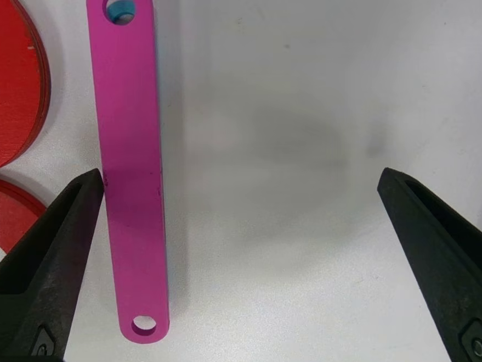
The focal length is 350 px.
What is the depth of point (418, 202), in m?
0.097
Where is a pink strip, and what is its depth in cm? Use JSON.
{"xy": [132, 165], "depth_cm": 12.1}
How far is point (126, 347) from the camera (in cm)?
15.5
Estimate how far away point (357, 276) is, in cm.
14.9
